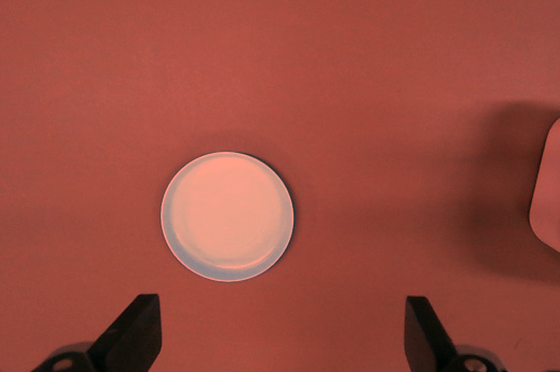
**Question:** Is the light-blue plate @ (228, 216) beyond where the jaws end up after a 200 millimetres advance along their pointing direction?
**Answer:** yep

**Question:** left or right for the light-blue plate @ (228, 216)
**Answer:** left

